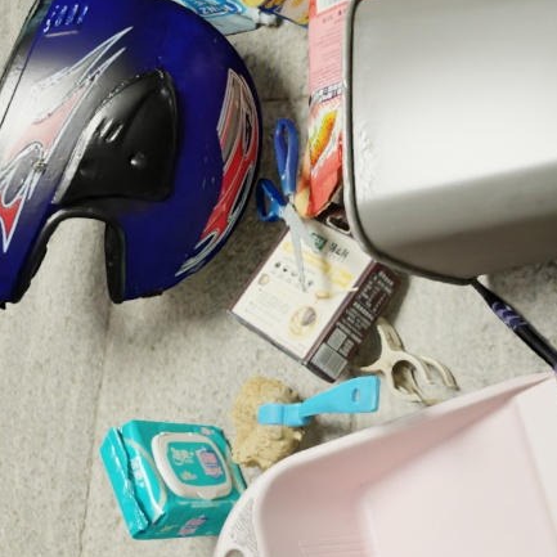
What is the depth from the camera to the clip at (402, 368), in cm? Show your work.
Opposite edges: (377, 327), (459, 391)
Actual size across the view ≈ 8.3 cm
Size in the image = √((459 - 377)² + (391 - 327)²) = 104 px
Focal length ≈ 1180 px
Depth = focal length · actual size / size in the image = 1180 · 8.3 / 104 = 94.2 cm
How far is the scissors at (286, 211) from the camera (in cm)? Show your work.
Opposite edges: (279, 119), (312, 292)
Actual size across the view ≈ 14.5 cm
Size in the image = √((312 - 279)² + (292 - 119)²) = 176 px
Depth = focal length · actual size / size in the image = 1180 · 14.5 / 176 = 97.2 cm
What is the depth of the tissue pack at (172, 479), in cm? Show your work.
Opposite edges: (108, 477), (243, 478)
Actual size across the view ≈ 11.6 cm
Size in the image = √((243 - 108)² + (478 - 477)²) = 135 px
Depth = focal length · actual size / size in the image = 1180 · 11.6 / 135 = 101.4 cm
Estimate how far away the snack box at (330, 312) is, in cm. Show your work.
Opposite edges: (267, 256), (372, 329)
Actual size across the view ≈ 10.5 cm
Size in the image = √((372 - 267)² + (329 - 256)²) = 128 px
Depth = focal length · actual size / size in the image = 1180 · 10.5 / 128 = 96.8 cm
